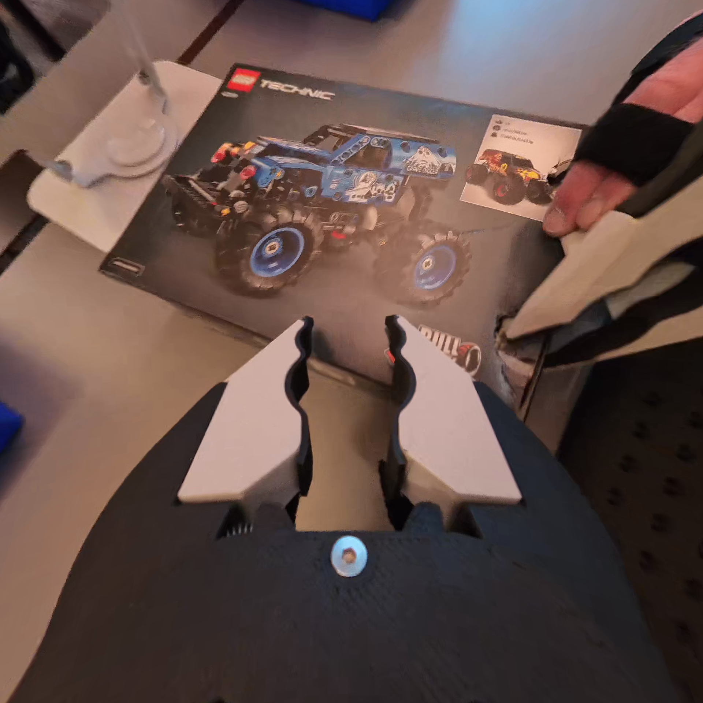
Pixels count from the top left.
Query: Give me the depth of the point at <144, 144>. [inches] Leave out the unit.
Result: 11.9
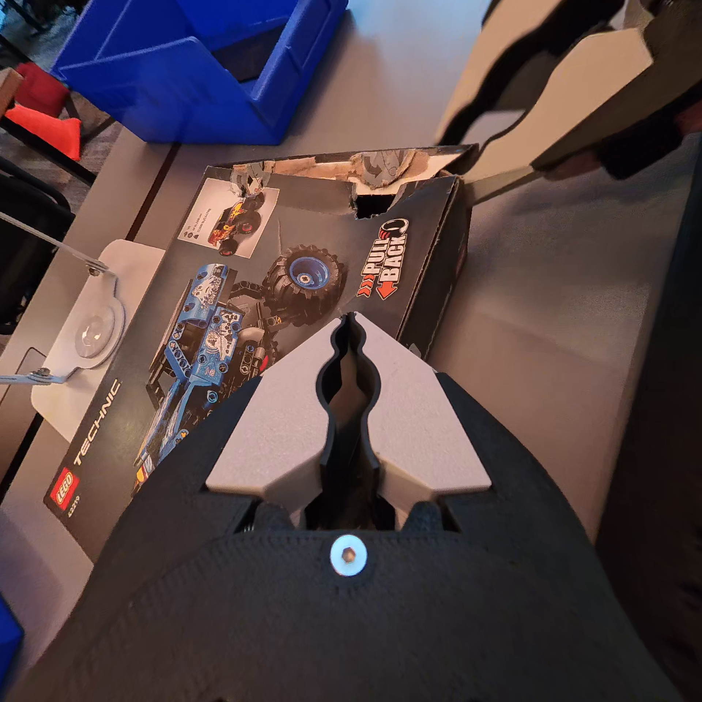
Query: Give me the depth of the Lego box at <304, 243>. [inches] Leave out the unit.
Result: 6.9
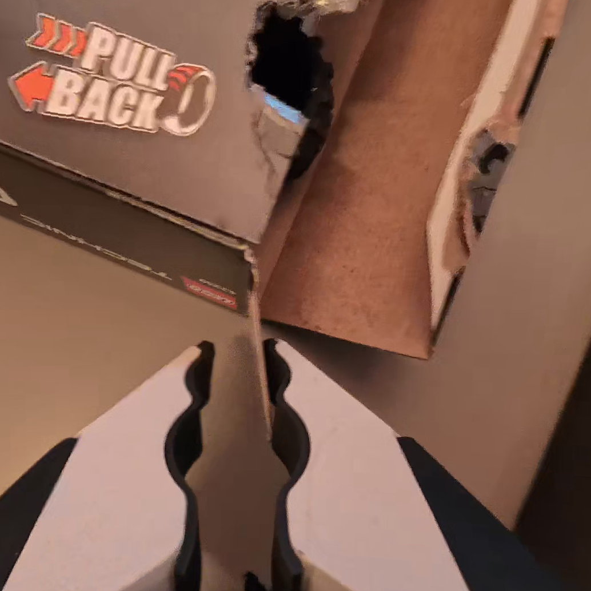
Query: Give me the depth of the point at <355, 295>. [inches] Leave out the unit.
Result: 5.9
